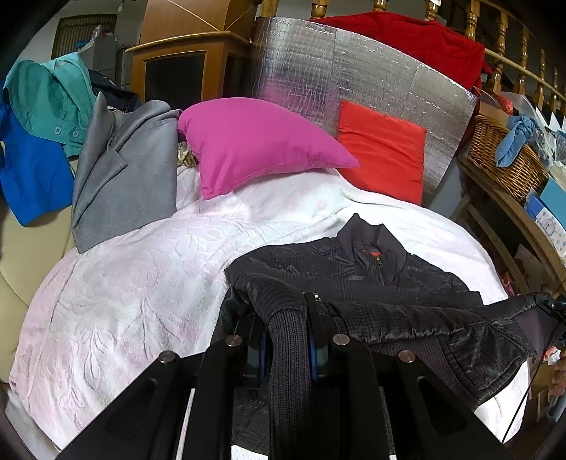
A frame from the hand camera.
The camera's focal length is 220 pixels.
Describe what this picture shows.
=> A black jacket is spread over a white-covered bed with pink and red pillows, with dark robotic or gripper parts in the foreground and clothes and a basket around the bed.
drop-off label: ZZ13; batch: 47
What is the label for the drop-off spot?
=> ZZ13
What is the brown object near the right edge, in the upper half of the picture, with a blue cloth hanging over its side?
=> A wicker basket
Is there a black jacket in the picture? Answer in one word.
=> Yes
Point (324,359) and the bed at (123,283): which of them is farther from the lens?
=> The bed at (123,283)
